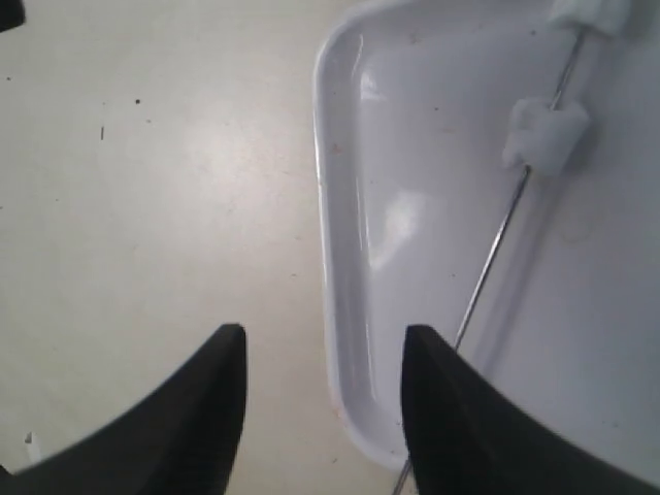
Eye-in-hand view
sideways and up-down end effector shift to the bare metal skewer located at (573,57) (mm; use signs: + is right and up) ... +85, +65
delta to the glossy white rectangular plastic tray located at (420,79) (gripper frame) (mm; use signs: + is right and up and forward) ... +39, +55, +112
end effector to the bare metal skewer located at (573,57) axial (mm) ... 81
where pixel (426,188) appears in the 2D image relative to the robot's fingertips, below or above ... above
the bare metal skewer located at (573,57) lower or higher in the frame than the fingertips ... higher
